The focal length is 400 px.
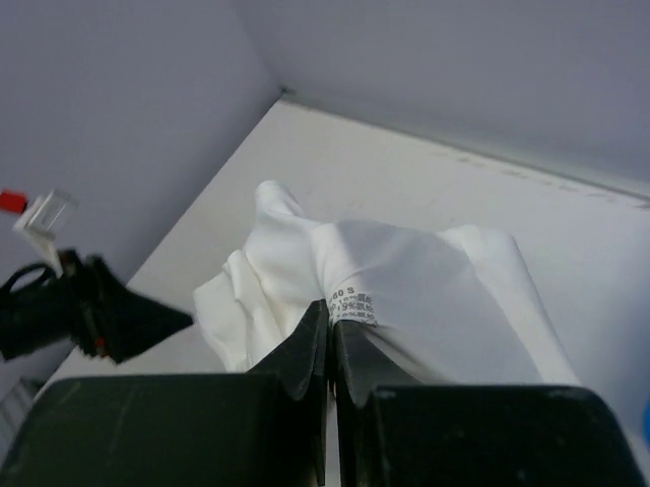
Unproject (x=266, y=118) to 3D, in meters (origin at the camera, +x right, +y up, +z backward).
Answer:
(-0.134, 0.266, -0.805)

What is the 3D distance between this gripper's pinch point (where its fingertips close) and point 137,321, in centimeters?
30.1

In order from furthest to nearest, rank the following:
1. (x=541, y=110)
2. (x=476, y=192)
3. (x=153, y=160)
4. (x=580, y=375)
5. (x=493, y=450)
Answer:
(x=153, y=160) > (x=476, y=192) > (x=541, y=110) > (x=580, y=375) > (x=493, y=450)

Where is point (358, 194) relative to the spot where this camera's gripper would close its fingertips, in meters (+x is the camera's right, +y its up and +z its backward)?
(0.041, 0.106, -0.485)

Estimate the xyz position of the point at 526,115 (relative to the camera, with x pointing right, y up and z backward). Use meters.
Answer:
(0.250, 0.174, -0.511)

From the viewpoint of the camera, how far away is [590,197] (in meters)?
0.506

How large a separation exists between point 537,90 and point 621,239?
0.668ft

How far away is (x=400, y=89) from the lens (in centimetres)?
61.4

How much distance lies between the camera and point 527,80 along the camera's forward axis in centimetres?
46.9

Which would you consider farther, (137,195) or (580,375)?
(137,195)

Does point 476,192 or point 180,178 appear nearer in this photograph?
point 476,192

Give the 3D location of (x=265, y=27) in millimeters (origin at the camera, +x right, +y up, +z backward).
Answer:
(-117, 386, -688)

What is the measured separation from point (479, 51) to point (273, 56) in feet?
1.362

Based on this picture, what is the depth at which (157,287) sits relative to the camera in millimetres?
682

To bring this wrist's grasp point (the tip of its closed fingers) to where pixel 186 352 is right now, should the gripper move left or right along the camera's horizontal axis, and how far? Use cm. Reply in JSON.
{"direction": "left", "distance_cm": 22.0}

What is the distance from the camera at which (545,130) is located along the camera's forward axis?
0.514m

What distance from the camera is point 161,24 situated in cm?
64.0

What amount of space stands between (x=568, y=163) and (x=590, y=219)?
0.087 m

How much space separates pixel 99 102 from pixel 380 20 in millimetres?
441

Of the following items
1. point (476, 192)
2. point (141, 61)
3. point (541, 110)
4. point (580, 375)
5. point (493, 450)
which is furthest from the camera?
point (141, 61)

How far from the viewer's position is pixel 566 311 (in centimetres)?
45.3

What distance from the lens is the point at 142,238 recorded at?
75.7 centimetres

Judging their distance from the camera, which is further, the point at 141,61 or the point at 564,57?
the point at 141,61

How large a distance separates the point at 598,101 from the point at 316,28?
40.6 centimetres

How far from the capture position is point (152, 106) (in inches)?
26.73

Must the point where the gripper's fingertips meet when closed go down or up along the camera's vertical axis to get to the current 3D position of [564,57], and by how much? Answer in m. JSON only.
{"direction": "up", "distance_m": 0.223}

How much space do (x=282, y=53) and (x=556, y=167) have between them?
1.642 ft
